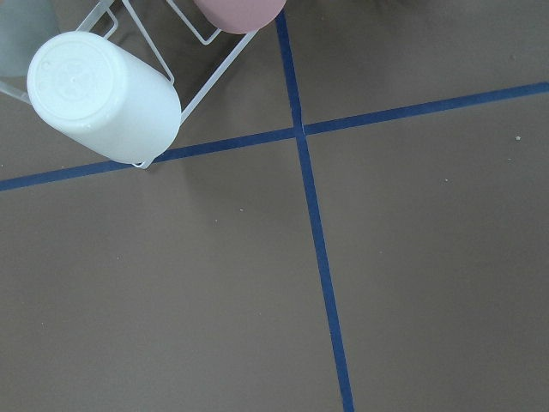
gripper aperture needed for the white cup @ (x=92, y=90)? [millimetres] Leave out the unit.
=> 59
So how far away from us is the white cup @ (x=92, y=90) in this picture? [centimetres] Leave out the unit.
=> 21.8
